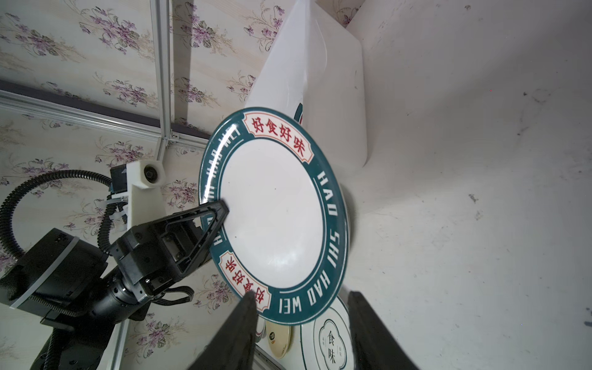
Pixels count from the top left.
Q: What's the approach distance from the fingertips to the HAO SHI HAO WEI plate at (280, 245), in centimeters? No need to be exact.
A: 9
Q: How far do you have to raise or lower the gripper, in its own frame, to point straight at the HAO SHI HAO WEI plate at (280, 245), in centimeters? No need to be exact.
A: down by 5
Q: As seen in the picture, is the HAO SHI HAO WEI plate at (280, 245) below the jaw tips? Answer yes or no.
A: No
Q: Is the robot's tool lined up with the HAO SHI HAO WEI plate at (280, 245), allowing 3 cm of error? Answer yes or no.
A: No
